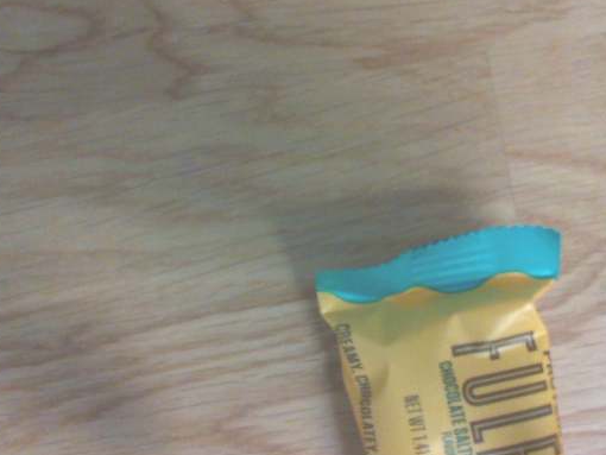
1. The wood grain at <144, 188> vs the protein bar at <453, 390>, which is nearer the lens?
It's the protein bar.
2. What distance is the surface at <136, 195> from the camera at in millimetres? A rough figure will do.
Somewhere near 184 mm.
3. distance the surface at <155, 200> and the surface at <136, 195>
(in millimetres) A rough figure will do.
Somewhere around 5 mm.
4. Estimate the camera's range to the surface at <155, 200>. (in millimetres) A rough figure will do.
Its depth is about 184 mm.
